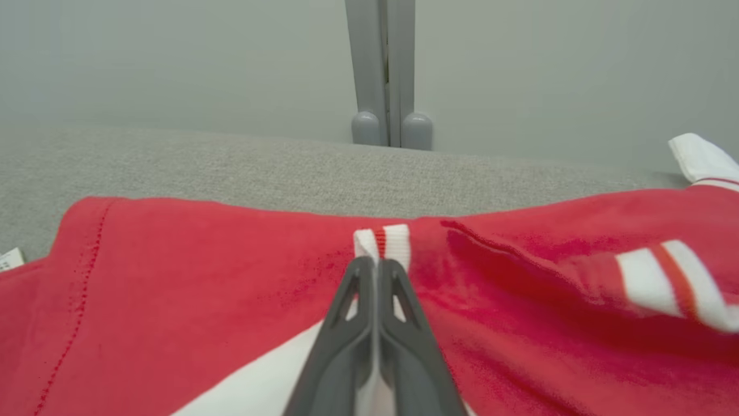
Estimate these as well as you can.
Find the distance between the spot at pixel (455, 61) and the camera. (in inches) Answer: Depth: 18.6 in.
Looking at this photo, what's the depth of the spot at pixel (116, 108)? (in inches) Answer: The spot at pixel (116, 108) sits about 24.6 in away.
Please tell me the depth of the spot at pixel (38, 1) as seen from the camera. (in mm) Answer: Estimated at 531 mm.
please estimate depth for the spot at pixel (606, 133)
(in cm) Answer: About 48.3 cm.
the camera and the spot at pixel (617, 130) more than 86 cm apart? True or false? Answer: false
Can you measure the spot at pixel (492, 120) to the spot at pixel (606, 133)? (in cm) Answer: About 13.2 cm apart.
